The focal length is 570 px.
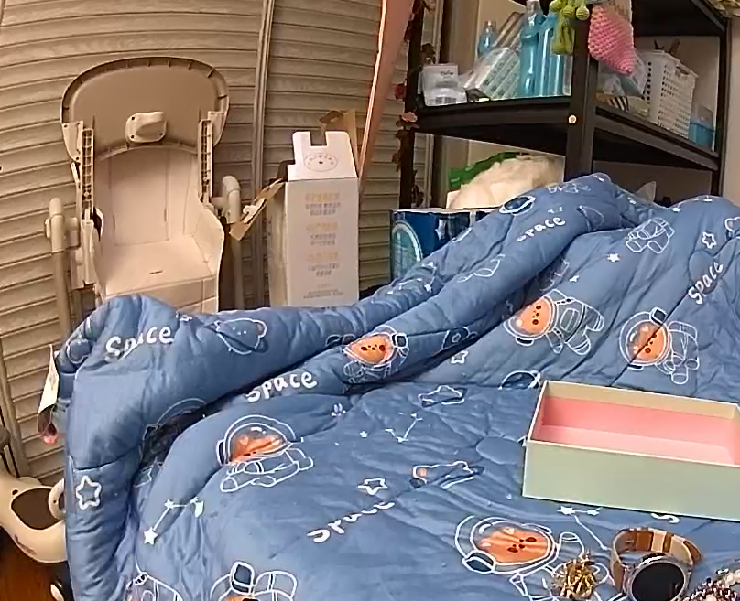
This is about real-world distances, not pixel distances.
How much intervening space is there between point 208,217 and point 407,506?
1.285 metres

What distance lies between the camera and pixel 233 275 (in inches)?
60.98

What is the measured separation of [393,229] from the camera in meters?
0.995

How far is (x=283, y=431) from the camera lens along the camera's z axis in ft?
1.645

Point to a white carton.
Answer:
[321, 230]

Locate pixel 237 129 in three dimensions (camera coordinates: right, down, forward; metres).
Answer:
(-0.436, -0.555, 1.711)

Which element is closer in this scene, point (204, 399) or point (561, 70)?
point (204, 399)

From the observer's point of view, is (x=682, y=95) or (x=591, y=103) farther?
(x=682, y=95)

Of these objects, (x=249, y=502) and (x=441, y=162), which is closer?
(x=249, y=502)

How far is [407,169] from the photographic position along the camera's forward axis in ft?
4.428

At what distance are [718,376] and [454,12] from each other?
2.056m

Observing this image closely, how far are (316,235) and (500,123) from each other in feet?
1.583

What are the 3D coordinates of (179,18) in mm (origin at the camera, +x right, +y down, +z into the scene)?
(-621, -885, 1508)

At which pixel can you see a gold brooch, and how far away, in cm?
(577, 578), 29.6 cm

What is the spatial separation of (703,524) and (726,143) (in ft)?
4.861

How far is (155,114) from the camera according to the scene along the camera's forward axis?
1.386 metres

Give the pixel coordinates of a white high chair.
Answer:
(149,208)

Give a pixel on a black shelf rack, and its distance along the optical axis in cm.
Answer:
[580, 125], 94.8 cm

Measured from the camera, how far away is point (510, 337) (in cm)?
65.0

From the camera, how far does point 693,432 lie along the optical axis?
47.8cm

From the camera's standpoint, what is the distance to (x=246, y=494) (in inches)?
15.78
